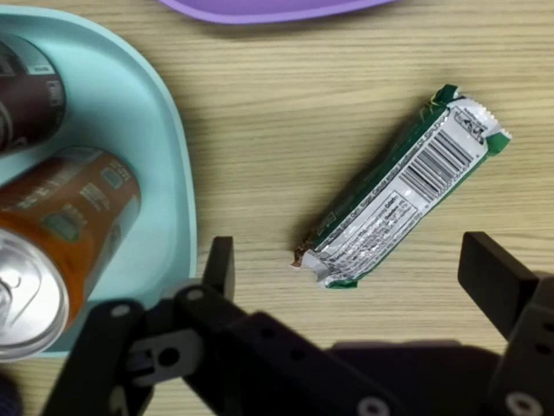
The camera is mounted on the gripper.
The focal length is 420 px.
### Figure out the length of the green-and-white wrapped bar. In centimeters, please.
12.8 centimetres

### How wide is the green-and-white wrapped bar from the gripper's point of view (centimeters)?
3.8 centimetres

